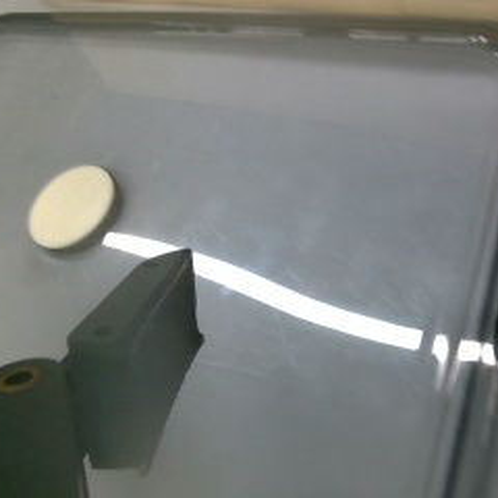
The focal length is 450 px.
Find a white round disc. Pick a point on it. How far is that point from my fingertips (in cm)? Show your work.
Where the fingertips would meet: pixel (342, 274), depth ~ 11.2 cm
White round disc: pixel (73, 202), depth ~ 16.5 cm
Ahead = object depth - fingertip depth = 16.5 - 11.2 = 5.3 cm
Right of the fingertips ~ -9.5 cm
Down from the fingertips ~ -2.3 cm
Total distance = sqrt(ahead**2 + right**2 + down**2) = sqrt(5.3**2 + (-9.5)**2 + (-2.3)**2) = 11.1 cm
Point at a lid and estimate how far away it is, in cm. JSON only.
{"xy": [320, 148], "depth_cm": 15.5}
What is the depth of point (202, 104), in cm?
17.9
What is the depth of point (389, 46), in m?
0.169
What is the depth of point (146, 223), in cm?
15.7
